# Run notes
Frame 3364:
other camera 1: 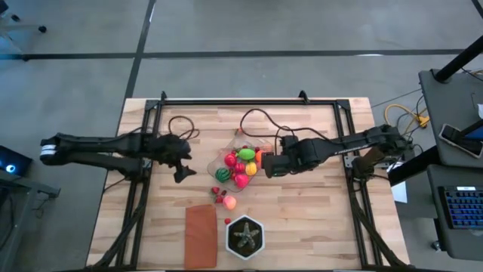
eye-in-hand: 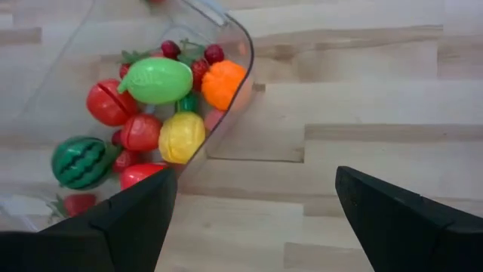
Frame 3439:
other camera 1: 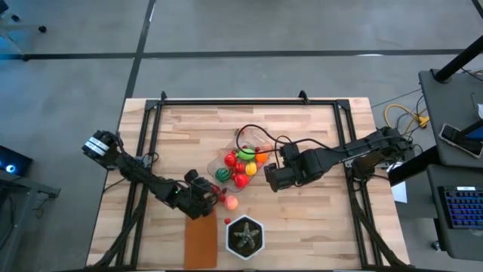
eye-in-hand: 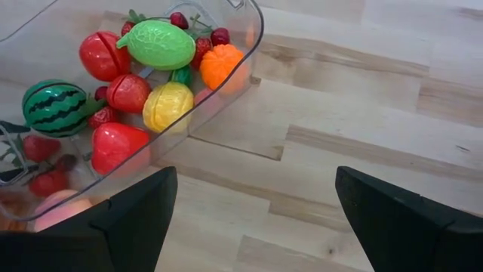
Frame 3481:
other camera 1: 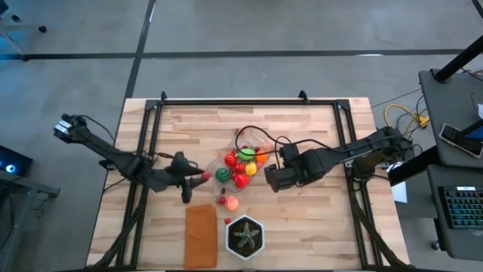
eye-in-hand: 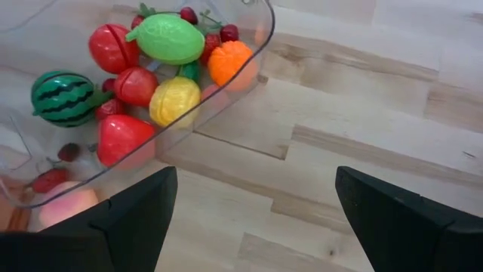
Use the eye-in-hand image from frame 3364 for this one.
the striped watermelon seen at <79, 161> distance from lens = 26 centimetres.
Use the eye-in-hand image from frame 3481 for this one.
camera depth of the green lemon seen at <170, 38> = 24 centimetres.
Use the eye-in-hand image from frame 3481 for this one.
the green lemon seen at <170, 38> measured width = 7 centimetres.
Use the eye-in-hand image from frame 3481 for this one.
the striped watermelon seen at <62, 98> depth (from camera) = 25 centimetres.
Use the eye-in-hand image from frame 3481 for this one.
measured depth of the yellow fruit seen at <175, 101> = 25 centimetres.
